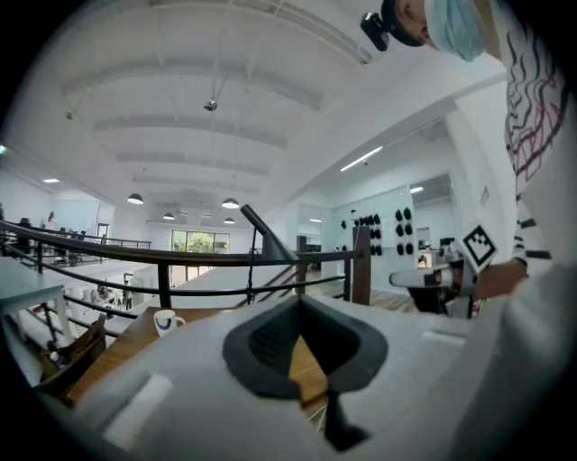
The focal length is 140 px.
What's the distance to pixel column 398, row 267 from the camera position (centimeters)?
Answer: 265.6 centimeters.
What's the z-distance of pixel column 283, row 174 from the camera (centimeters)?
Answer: 353.4 centimeters.
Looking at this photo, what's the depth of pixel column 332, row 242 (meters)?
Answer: 4.361 meters.
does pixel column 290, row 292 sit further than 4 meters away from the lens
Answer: No.
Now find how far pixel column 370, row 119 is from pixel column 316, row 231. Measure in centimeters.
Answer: 402.2 centimeters.
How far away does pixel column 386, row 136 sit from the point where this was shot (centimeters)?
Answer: 117.6 centimeters.
